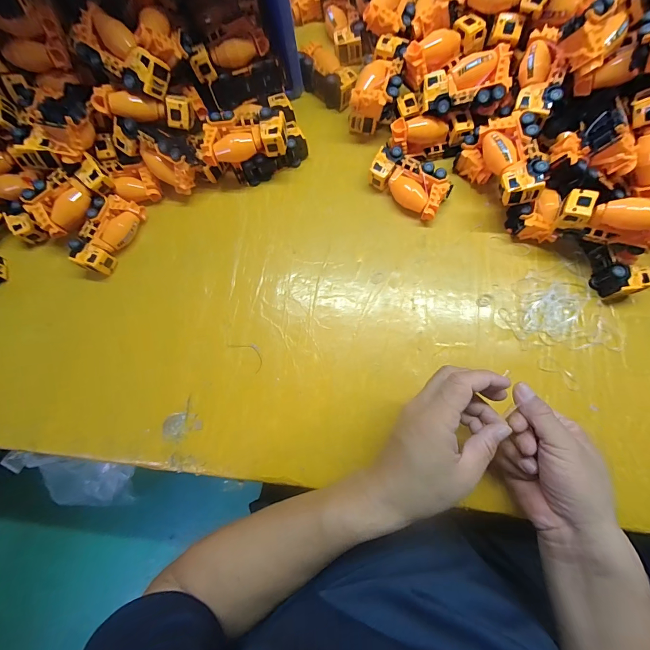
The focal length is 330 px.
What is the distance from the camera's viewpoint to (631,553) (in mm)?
261

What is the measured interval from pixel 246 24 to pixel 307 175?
0.196 metres

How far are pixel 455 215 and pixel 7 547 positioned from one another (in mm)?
1603

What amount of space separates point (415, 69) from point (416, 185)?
0.139m

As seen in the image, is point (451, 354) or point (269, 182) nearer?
point (451, 354)

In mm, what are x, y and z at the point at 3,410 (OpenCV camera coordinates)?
(-396, 106, 410)

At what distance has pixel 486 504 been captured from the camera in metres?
0.347

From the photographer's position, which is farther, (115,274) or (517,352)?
(115,274)

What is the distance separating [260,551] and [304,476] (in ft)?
0.316

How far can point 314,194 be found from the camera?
1.499 feet

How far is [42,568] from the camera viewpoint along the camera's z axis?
1188 mm

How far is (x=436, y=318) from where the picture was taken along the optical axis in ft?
1.325

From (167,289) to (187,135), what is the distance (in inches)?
8.47

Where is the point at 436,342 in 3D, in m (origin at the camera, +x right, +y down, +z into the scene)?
(0.133, 0.021, 0.398)

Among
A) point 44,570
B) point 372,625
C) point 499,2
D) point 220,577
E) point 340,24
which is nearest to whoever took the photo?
point 372,625

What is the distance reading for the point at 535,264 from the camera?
16.33 inches

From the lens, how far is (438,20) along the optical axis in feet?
1.369

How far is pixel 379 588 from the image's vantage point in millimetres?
279

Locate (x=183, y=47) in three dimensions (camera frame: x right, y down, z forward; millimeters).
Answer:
(-174, -340, 408)

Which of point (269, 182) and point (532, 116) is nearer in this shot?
point (532, 116)

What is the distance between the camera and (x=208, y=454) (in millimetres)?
385

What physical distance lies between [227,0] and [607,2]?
435mm

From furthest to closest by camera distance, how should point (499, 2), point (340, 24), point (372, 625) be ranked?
point (340, 24) → point (499, 2) → point (372, 625)
